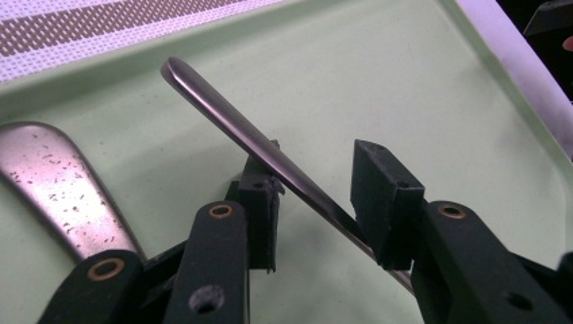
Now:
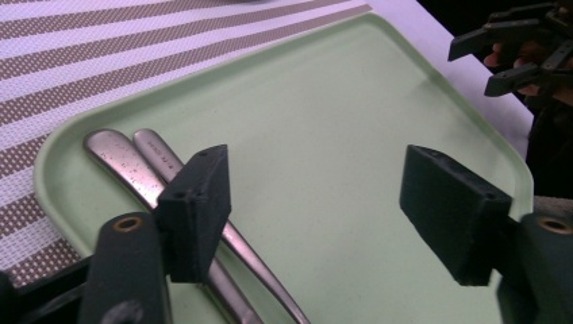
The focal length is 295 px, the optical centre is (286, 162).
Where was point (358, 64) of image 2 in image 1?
[404, 35]
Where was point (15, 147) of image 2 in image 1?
out of view
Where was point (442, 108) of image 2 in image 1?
[493, 101]
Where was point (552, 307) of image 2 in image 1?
on the gripper
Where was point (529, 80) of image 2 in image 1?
out of view
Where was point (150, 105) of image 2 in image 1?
[95, 88]
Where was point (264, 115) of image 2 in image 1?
[283, 107]
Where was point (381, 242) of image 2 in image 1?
hidden
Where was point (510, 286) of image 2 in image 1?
on the gripper
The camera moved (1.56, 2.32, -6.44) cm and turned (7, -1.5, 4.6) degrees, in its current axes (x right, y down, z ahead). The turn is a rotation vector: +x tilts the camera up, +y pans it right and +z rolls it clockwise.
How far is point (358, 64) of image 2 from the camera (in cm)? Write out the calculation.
Same point in image 1: (404, 35)
Lens distortion: small
With the camera's turn undone = (404, 35) rotated by (-7, 1.5, -4.6) degrees = (399, 66)
Disparity in x = 399 − 358 = 41 px
Pixels from centre = 399 − 286 = 113 px
Depth = (focal length × move right − pixels from centre × move ahead) / disparity = (295 × 1.56 − 113 × (-6.44)) / 41 = (460.2 − (-727.72)) / 41 = 1187.92 / 41 = 29.0 cm
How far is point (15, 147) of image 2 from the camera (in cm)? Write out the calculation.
Same point in image 1: out of view, so can't triangulate
Estimated depth ≈ 12.4 cm
